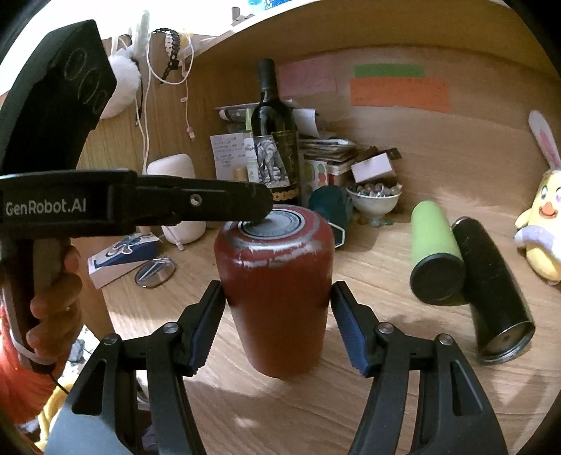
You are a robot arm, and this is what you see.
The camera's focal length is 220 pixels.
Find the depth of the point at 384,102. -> Estimated at 33.3 centimeters.
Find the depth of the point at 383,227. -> Estimated at 35.1 centimeters.
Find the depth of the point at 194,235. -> Estimated at 37.1 centimeters.
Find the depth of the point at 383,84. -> Estimated at 31.3 centimeters.
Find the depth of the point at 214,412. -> Estimated at 12.1 centimeters.
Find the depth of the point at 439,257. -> Estimated at 16.3 centimeters.
